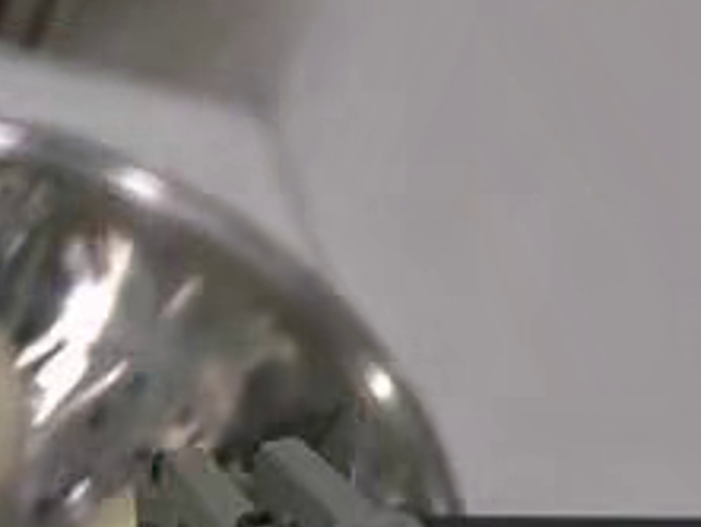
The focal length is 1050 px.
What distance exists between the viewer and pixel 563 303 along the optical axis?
566 millimetres

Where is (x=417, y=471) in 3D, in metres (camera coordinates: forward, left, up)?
(0.361, -0.024, -0.069)

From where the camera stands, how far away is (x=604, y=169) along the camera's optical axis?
552 mm

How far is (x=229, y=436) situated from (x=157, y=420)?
0.028 m

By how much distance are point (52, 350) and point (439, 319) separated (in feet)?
0.971

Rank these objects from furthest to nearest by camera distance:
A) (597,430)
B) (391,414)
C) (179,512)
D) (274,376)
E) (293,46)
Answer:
(293,46) > (597,430) > (274,376) > (391,414) > (179,512)

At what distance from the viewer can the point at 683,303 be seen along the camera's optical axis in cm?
48.8

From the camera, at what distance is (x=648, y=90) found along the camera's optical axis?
1.735 feet

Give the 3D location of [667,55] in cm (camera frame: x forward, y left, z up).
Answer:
(52.0, -16.4, 10.7)

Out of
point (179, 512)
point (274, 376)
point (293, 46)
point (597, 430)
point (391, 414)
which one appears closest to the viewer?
point (179, 512)

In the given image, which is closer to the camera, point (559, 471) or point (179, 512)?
point (179, 512)

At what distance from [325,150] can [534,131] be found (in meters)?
0.262

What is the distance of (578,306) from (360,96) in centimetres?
31.4

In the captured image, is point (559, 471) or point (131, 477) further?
point (559, 471)

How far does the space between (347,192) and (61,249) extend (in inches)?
15.29

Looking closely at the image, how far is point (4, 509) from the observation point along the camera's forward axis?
37.1 cm

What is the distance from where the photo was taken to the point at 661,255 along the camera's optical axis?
19.90 inches

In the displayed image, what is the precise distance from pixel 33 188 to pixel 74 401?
3.16 inches

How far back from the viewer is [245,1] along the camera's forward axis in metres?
1.030

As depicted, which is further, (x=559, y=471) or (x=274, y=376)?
(x=559, y=471)

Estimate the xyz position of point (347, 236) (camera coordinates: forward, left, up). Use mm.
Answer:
(785, 0, 21)

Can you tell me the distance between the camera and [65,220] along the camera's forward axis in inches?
16.57

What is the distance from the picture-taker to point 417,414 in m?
0.379
